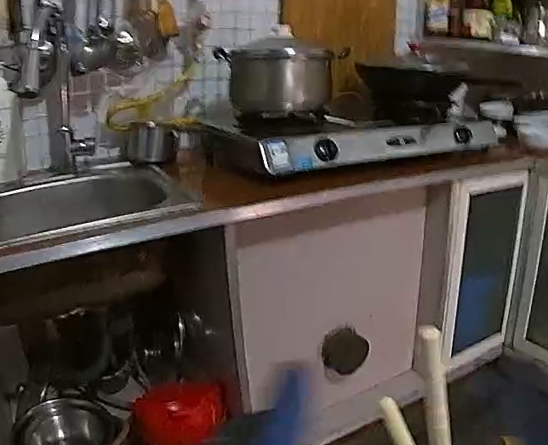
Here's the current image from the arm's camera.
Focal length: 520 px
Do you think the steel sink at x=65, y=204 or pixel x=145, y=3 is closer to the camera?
the steel sink at x=65, y=204

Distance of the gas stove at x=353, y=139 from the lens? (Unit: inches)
44.0 in

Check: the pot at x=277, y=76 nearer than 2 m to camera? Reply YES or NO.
YES

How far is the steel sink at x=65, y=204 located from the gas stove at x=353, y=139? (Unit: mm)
619 mm

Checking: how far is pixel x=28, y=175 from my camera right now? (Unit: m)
1.228 m

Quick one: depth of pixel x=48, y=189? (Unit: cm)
109.8 cm

